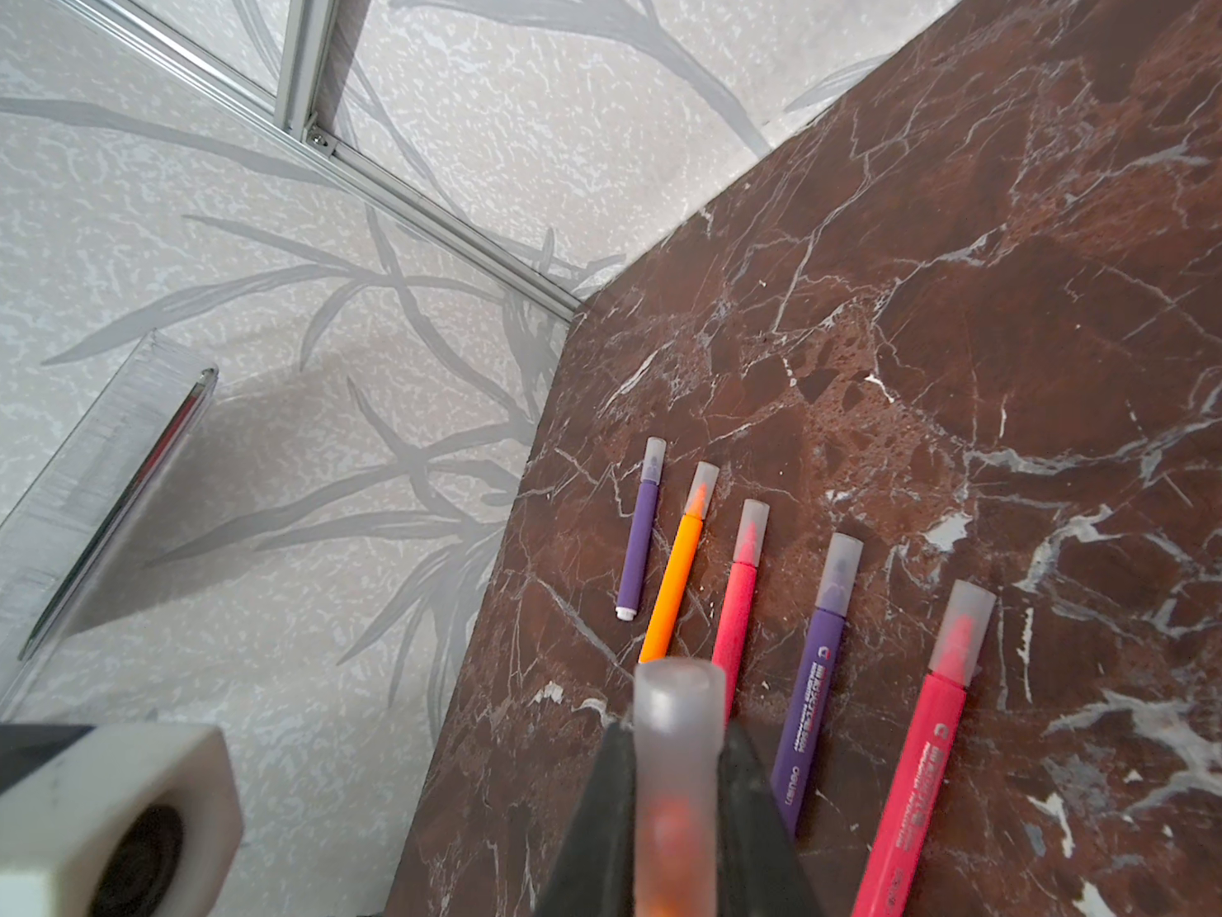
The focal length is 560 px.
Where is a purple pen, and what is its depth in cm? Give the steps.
Position in the image: (636, 555)
Edges: (624, 620), (656, 437)
Size in the image = √((656 − 624)² + (620 − 437)²) = 186 px
Physical size ≈ 13.7 cm
Depth = focal length × physical size / size in the image = 560 × 13.7 / 186 = 41.2 cm
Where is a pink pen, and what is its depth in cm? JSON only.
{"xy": [922, 764], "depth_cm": 21.0}
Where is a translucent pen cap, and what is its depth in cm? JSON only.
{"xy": [966, 616], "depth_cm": 22.1}
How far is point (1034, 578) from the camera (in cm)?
21.7
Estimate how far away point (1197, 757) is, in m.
0.165
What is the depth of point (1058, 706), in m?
0.196
